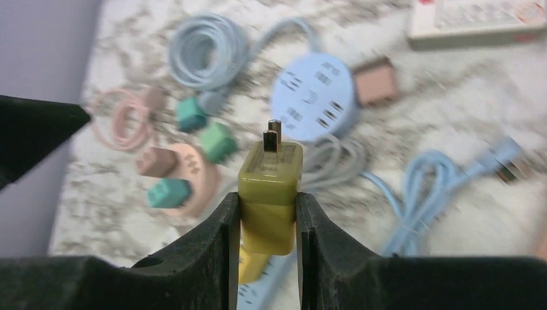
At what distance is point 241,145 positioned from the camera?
45.3cm

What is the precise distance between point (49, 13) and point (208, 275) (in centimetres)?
81.7

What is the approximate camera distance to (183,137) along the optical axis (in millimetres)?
517

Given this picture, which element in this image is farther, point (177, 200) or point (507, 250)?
point (177, 200)

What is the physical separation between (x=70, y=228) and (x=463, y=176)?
70.4 cm

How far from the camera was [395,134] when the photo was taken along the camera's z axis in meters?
0.344

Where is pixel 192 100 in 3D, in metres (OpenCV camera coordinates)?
(-0.122, -0.082, 0.482)

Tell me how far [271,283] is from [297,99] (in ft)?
0.716

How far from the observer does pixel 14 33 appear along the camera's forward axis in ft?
2.058

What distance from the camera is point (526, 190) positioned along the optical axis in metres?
0.276

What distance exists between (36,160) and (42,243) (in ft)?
2.088

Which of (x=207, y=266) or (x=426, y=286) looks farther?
(x=207, y=266)

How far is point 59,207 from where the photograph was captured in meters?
0.685

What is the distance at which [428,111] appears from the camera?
329mm

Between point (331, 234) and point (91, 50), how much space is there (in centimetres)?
83.0

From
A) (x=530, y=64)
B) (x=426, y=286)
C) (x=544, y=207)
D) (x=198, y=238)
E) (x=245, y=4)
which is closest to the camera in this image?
(x=426, y=286)

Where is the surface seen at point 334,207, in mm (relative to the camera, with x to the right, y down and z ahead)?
(71, 62, 369)

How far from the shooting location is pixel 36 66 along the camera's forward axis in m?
0.662

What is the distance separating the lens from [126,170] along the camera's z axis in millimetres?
582

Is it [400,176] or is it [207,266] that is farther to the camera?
[400,176]

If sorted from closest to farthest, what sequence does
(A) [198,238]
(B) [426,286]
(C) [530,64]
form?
(B) [426,286], (A) [198,238], (C) [530,64]

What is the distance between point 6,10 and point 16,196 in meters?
0.358

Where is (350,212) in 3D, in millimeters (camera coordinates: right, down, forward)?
(88, 66, 358)
